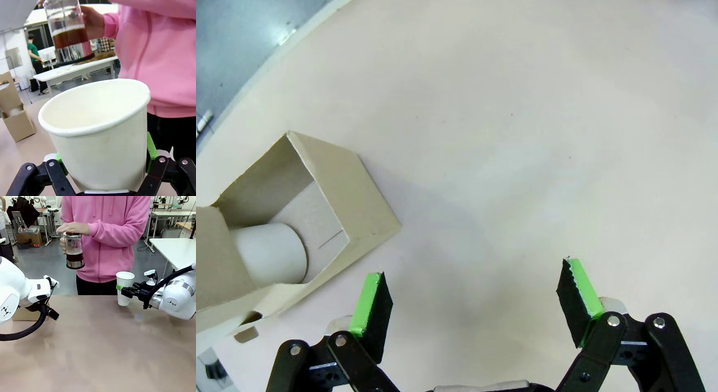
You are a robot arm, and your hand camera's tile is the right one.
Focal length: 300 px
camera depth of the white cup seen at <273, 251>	21.6 centimeters
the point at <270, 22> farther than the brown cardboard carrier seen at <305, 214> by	111.7 centimeters
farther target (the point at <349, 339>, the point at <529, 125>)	the point at <529, 125>
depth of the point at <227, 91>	138.5 centimeters
